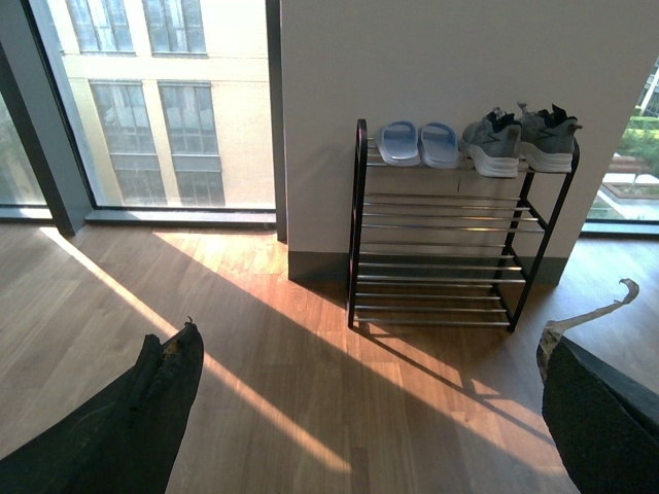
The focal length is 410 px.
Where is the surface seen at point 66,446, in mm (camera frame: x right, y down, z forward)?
(-40, 29, 62)

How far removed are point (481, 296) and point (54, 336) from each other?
121.6 cm

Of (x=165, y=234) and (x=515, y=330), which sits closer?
(x=515, y=330)

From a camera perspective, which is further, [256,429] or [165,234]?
[165,234]

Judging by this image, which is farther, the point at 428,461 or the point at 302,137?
the point at 302,137

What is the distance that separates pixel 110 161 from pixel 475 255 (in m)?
1.423

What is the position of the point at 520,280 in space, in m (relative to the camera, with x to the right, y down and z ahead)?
(0.582, 0.086, 1.242)

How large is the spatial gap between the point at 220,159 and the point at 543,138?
116.6cm

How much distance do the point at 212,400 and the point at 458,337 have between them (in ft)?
2.124

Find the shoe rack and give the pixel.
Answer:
(443, 242)

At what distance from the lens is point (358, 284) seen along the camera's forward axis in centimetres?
129.4

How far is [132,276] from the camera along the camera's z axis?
1318 mm

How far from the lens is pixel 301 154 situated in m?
1.097

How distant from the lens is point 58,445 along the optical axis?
6.2cm

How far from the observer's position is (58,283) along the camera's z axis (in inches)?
50.50

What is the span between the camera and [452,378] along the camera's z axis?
3.252 feet

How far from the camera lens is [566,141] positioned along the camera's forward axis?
0.807m

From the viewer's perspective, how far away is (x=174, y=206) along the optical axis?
67.51 inches
